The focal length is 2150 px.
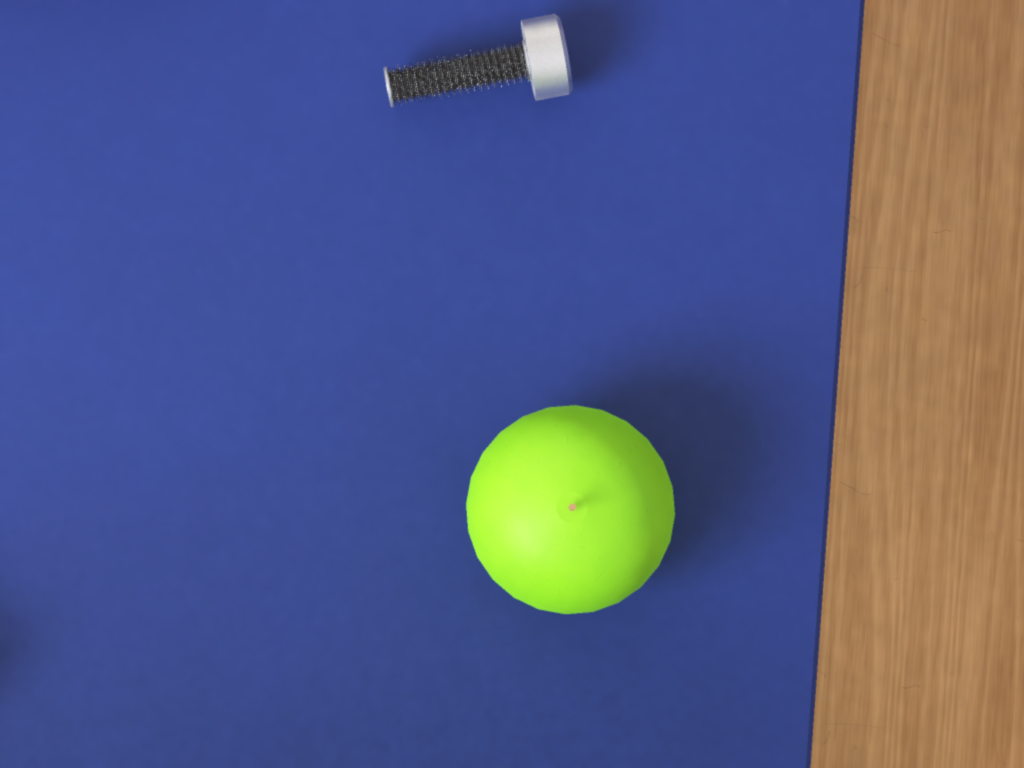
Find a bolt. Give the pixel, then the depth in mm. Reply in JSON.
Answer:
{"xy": [526, 59], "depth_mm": 796}

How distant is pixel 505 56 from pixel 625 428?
0.150 metres

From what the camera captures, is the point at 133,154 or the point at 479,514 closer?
the point at 479,514

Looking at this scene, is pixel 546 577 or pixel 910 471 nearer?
pixel 546 577

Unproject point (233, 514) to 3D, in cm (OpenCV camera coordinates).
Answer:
(-10.5, 4.9, 80.7)

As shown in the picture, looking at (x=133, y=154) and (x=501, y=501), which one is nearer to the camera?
(x=501, y=501)

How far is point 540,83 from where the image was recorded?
2.603 feet

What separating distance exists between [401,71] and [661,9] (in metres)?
0.104

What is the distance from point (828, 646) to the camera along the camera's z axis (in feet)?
4.883

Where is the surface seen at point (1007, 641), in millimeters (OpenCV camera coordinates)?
(343, 178, 1487)

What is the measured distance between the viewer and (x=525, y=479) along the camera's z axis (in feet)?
2.434

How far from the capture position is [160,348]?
2.665 ft

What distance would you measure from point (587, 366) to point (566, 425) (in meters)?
0.063

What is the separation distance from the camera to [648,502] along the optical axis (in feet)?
2.450

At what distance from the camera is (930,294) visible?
1507 millimetres

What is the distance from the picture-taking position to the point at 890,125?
4.975 feet

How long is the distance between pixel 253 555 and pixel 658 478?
0.526ft

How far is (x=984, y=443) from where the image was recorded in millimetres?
1498
